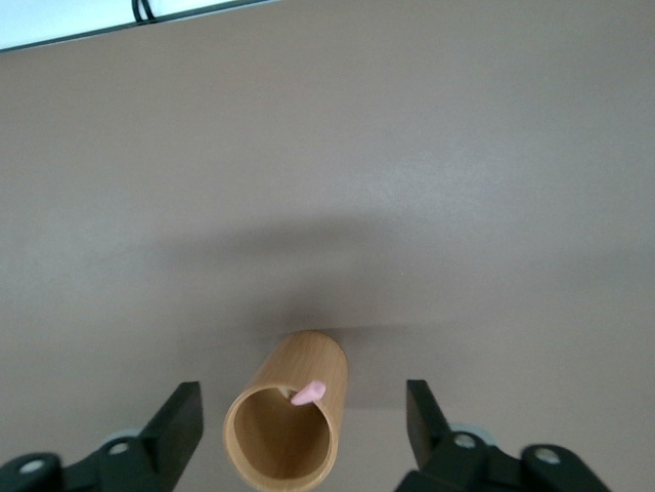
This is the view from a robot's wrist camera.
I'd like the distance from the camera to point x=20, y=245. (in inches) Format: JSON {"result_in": 16.2}
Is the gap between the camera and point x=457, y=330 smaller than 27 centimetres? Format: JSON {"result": false}
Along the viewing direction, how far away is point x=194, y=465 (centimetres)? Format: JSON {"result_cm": 41.6}
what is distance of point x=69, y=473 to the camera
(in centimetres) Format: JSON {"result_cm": 10.4}
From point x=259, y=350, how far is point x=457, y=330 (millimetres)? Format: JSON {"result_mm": 196}
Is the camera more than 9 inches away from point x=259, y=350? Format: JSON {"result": true}
